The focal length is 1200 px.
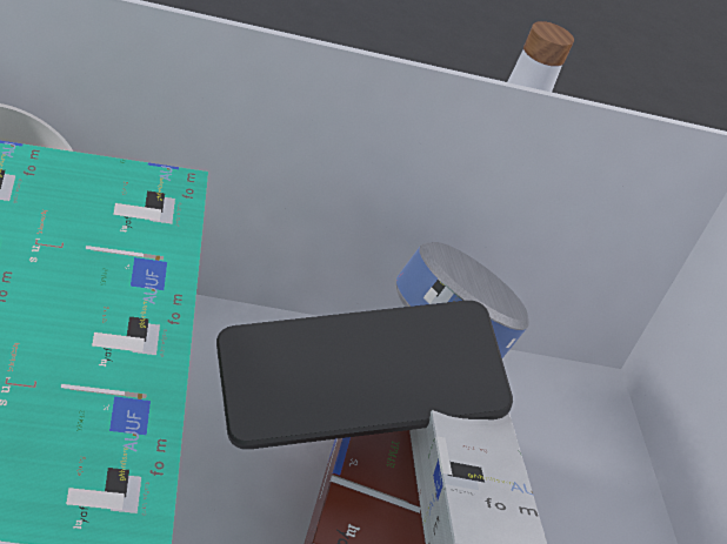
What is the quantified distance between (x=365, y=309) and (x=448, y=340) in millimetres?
185

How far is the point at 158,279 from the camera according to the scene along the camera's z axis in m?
0.513

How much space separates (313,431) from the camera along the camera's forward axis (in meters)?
0.653

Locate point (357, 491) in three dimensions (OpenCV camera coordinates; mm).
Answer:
(-4, 124, 677)

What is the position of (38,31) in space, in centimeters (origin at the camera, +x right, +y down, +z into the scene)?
(-19.5, -14.4, 70.9)

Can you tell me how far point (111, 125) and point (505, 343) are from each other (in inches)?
11.18

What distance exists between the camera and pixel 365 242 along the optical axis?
2.727 ft

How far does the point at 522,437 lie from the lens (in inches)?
33.01

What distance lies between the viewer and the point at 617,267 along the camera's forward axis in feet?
2.824

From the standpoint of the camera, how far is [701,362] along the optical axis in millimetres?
815

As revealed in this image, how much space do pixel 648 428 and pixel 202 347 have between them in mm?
326

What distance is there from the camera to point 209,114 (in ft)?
2.477

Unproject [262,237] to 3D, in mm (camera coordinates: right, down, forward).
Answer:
(-69, -24, 823)

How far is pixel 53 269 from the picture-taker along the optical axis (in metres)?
0.503

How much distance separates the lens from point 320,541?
64.3 centimetres

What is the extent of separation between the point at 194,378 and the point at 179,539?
130 millimetres

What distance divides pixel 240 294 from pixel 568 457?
0.257m

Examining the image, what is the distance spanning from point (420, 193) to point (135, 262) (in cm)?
32.5
